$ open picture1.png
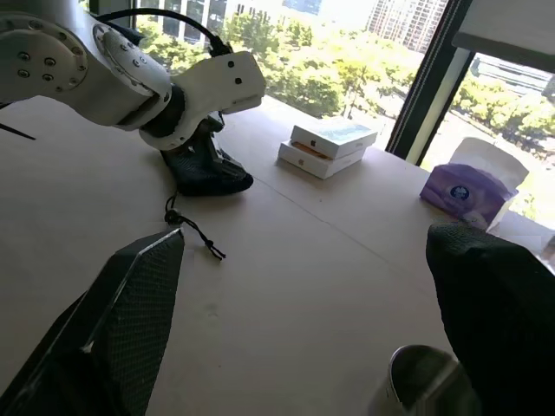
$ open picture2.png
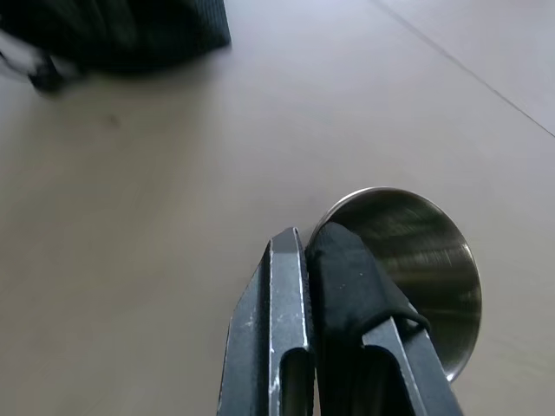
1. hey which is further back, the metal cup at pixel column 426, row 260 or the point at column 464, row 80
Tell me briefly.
Farther: the point at column 464, row 80
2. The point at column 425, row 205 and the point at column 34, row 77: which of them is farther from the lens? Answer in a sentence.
The point at column 34, row 77 sits farther back.
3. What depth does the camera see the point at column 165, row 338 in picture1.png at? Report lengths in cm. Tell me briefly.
Somewhere near 8.4 cm.
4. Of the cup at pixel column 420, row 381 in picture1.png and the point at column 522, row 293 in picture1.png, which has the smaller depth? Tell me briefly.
The point at column 522, row 293 in picture1.png.
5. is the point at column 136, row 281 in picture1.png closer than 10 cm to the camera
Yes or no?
Yes.
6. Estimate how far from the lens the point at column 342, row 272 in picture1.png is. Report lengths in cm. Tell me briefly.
Depth: 36.3 cm.
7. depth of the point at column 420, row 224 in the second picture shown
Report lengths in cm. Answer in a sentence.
The camera is 15.1 cm from the point at column 420, row 224 in the second picture shown.
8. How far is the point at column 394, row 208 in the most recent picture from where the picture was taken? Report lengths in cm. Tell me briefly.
Depth: 15.1 cm.
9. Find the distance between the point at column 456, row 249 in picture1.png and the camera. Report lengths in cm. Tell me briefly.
About 7.8 cm from the camera.
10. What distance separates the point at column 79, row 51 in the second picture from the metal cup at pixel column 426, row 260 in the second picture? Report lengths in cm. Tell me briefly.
Roughly 20.5 cm.
